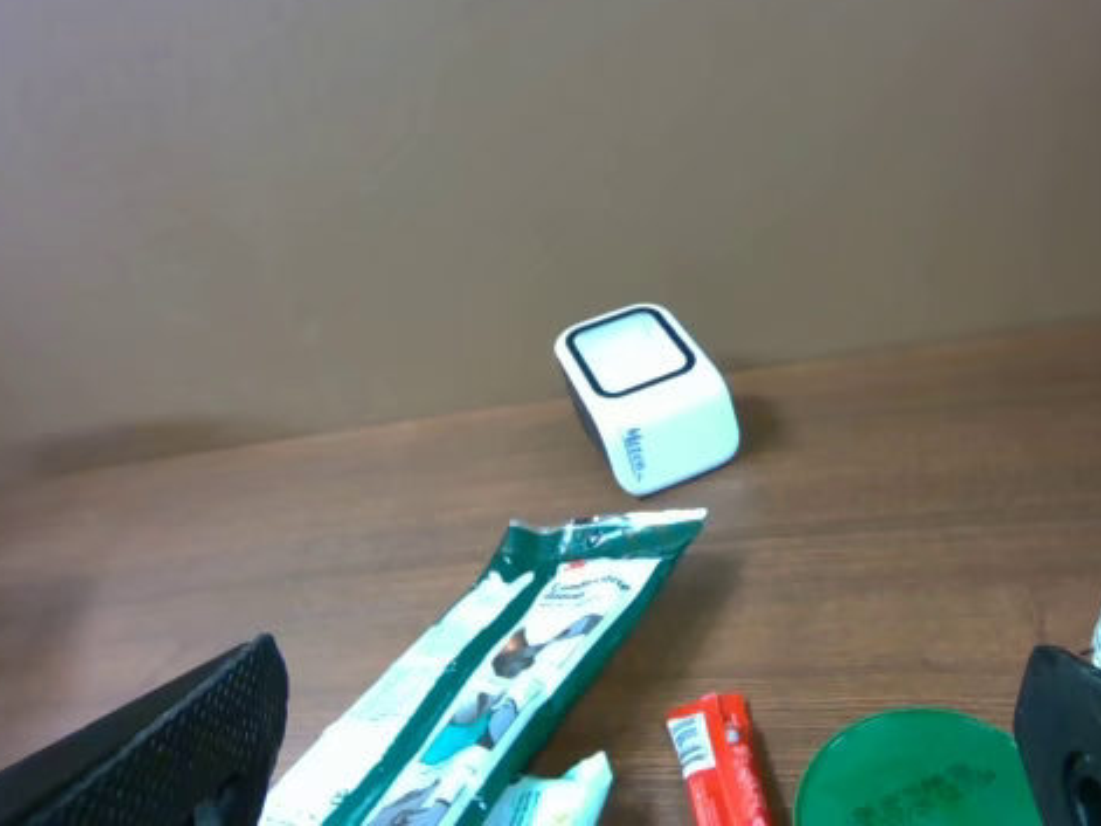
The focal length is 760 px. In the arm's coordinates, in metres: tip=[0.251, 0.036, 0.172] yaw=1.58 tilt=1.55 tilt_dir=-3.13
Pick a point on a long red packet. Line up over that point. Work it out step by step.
Long red packet: at (709, 724)
Spot straight below the gripper: below the image
Offset right in the image ≈ -0.018 m
Offset up in the image ≈ 0.148 m
Image right, in the arm's axes = (cos(yaw), sin(yaw)) = (cos(1.58), sin(1.58)) = (-0.009, 1.000)
Image up, in the arm's axes = (-sin(yaw), cos(yaw)) = (-1.000, -0.009)
Move = offset right × image right + offset up × image up = -0.018 × (-0.009, 1.000) + 0.148 × (-1.000, -0.009) = (-0.148, -0.019) m
Goal = tip + move = (0.251, 0.036) + (-0.148, -0.019) = (0.103, 0.017) m
Distance to move = √((-0.148)² + (-0.019)²) = 0.149 m
Lined up before the move (within 0.02 m)? 0.149 ≥ 0.02, so no
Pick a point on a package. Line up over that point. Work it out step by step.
Package: at (417, 756)
Spot straight below the gripper: below the image
Offset right in the image ≈ -0.133 m
Offset up in the image ≈ 0.138 m
Image right, in the arm's axes = (cos(yaw), sin(yaw)) = (cos(1.58), sin(1.58)) = (-0.009, 1.000)
Image up, in the arm's axes = (-sin(yaw), cos(yaw)) = (-1.000, -0.009)
Move = offset right × image right + offset up × image up = -0.133 × (-0.009, 1.000) + 0.138 × (-1.000, -0.009) = (-0.137, -0.134) m
Goal = tip + move = (0.251, 0.036) + (-0.137, -0.134) = (0.114, -0.098) m
Distance to move = √((-0.137)² + (-0.134)²) = 0.192 m
Lined up before the move (within 0.02 m)? 0.192 ≥ 0.02, so no
